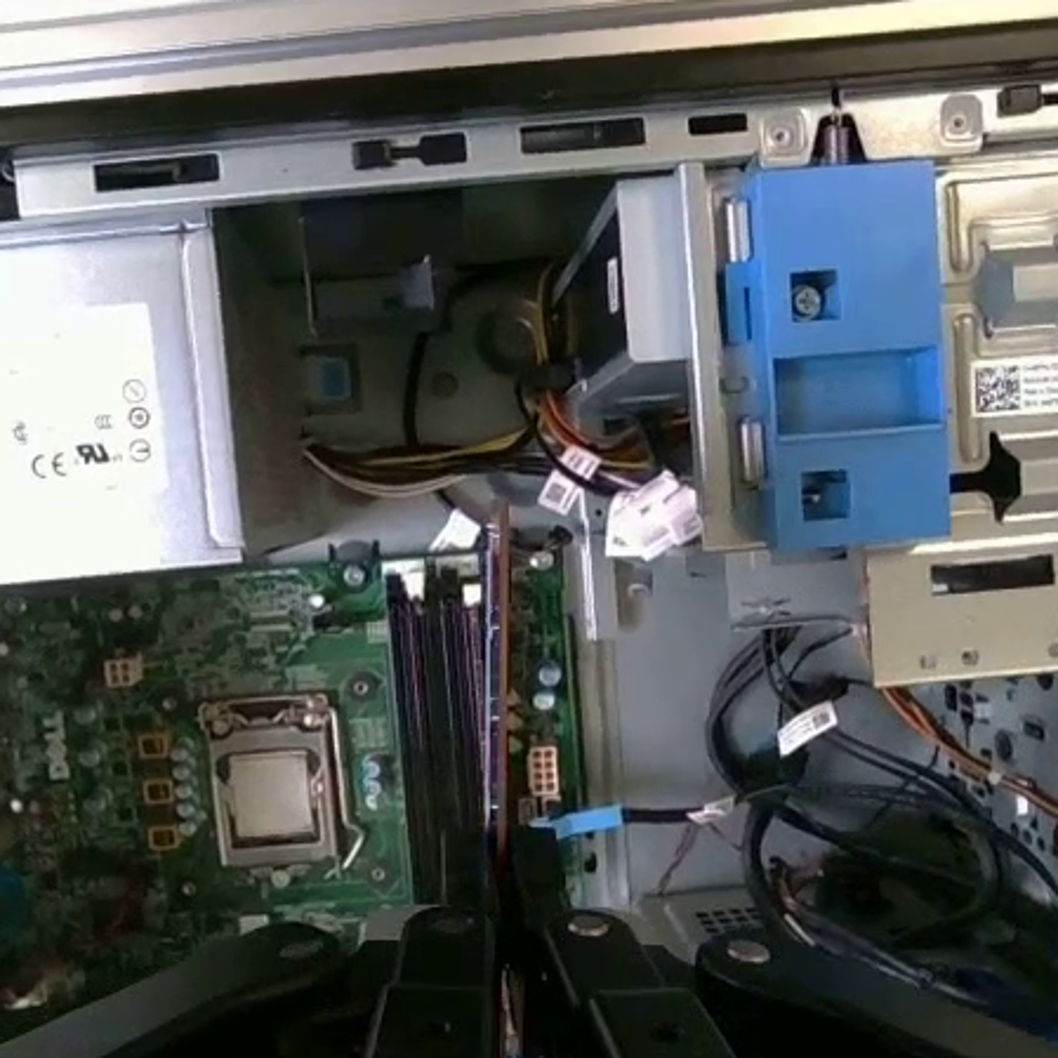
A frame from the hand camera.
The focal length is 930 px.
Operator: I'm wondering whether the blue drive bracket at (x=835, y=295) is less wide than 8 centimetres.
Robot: yep
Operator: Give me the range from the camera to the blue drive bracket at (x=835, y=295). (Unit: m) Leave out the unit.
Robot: 0.201
